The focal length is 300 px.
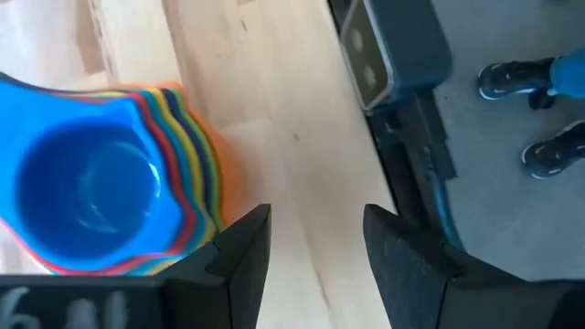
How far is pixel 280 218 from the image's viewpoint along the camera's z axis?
16.5 centimetres

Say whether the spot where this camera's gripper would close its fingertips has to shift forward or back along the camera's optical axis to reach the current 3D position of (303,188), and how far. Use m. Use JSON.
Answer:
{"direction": "forward", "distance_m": 0.056}

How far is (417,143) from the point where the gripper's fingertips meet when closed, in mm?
60

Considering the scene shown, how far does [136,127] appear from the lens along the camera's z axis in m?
0.099

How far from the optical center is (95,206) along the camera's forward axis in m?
0.107

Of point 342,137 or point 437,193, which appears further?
point 342,137

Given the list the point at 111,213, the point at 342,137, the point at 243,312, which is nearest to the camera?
the point at 243,312

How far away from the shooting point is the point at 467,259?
6.7 centimetres

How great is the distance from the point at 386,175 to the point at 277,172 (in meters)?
0.060

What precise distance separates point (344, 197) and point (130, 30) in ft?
0.540

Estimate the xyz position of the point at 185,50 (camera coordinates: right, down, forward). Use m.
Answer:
(-0.066, -0.070, 0.178)

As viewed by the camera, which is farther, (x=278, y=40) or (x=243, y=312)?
(x=278, y=40)

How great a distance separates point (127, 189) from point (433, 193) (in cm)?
12.9

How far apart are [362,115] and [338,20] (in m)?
0.057

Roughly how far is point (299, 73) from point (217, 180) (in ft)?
0.292

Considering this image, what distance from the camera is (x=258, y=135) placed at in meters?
0.169

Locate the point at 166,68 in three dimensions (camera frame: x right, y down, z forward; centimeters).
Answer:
(-7.7, -6.0, 17.7)

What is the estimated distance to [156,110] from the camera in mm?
104

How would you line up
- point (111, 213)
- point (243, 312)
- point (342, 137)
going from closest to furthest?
1. point (243, 312)
2. point (111, 213)
3. point (342, 137)

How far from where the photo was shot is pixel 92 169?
0.108m

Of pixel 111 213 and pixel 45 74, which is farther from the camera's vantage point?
pixel 45 74

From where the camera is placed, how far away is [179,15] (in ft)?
0.590

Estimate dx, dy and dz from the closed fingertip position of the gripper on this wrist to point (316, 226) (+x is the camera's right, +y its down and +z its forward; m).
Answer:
(0.002, 0.014, 0.054)

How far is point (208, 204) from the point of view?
0.106 m

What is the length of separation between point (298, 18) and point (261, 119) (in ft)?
0.209

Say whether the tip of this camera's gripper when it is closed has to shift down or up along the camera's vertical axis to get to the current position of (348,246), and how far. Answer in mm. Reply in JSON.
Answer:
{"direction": "down", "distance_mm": 24}

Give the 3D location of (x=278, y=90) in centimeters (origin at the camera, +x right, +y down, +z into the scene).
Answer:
(-0.9, -4.4, 17.1)
